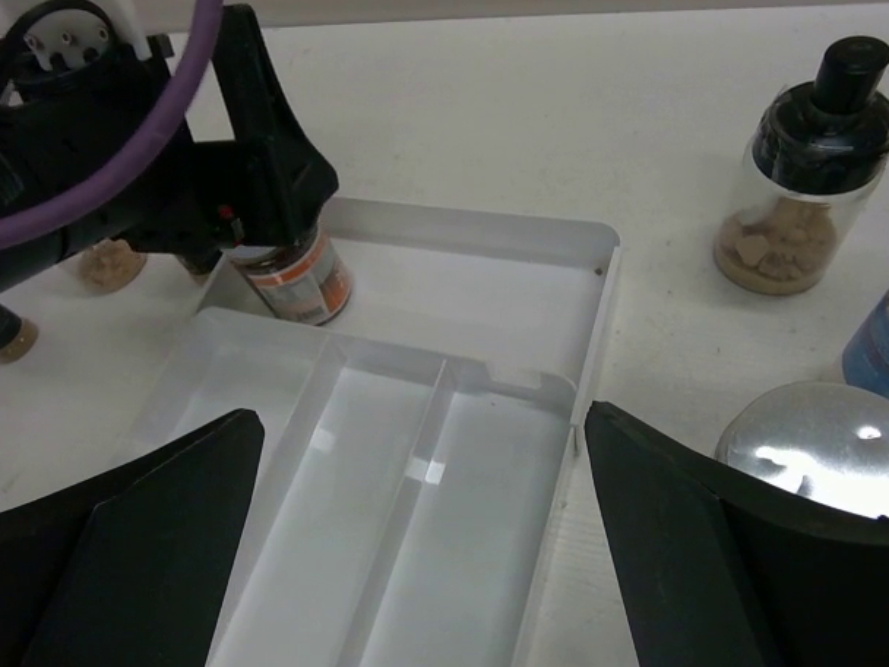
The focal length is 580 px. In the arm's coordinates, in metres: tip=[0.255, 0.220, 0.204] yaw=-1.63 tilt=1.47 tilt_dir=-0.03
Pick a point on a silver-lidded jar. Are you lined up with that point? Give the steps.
Silver-lidded jar: at (812, 442)
Going straight down, the gripper lands at: (513, 572)
Gap right in the picture ≈ 0.103 m
Gap up in the picture ≈ -0.002 m
Picture right, in the arm's axes = (cos(yaw), sin(yaw)) = (cos(-1.63), sin(-1.63)) = (-0.059, -0.998)
Picture up, in the arm's axes = (-sin(yaw), cos(yaw)) = (0.998, -0.059)
Move = gap right · picture right + gap up · picture up = 0.103 · (-0.059, -0.998) + (-0.002) · (0.998, -0.059) = (-0.008, -0.103) m
Target = tip + move = (0.255, 0.220) + (-0.008, -0.103) = (0.247, 0.117) m
Length of the move = √((-0.008)² + (-0.103)²) = 0.103 m
Lined up (within 0.02 m)? 0.103 ≥ 0.02, so no
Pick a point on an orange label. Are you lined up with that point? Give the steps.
Orange label: at (296, 278)
Going straight down, the gripper lands at: (513, 572)
Gap right in the picture ≈ -0.116 m
Gap up in the picture ≈ 0.169 m
Picture right, in the arm's axes = (cos(yaw), sin(yaw)) = (cos(-1.63), sin(-1.63)) = (-0.059, -0.998)
Picture up, in the arm's axes = (-sin(yaw), cos(yaw)) = (0.998, -0.059)
Move = gap right · picture right + gap up · picture up = -0.116 · (-0.059, -0.998) + 0.169 · (0.998, -0.059) = (0.176, 0.106) m
Target = tip + move = (0.255, 0.220) + (0.176, 0.106) = (0.431, 0.326) m
Length of the move = √(0.176² + 0.106²) = 0.205 m
Lined up (within 0.02 m)? 0.205 ≥ 0.02, so no
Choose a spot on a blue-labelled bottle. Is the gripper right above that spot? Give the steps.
Blue-labelled bottle: at (885, 347)
Going straight down, the gripper lands at: (513, 572)
Gap right in the picture ≈ 0.172 m
Gap up in the picture ≈ 0.063 m
Picture right, in the arm's axes = (cos(yaw), sin(yaw)) = (cos(-1.63), sin(-1.63)) = (-0.059, -0.998)
Picture up, in the arm's axes = (-sin(yaw), cos(yaw)) = (0.998, -0.059)
Move = gap right · picture right + gap up · picture up = 0.172 · (-0.059, -0.998) + 0.063 · (0.998, -0.059) = (0.053, -0.175) m
Target = tip + move = (0.255, 0.220) + (0.053, -0.175) = (0.308, 0.045) m
Length of the move = √(0.053² + (-0.175)²) = 0.183 m
Lined up (within 0.02 m)? 0.183 ≥ 0.02, so no
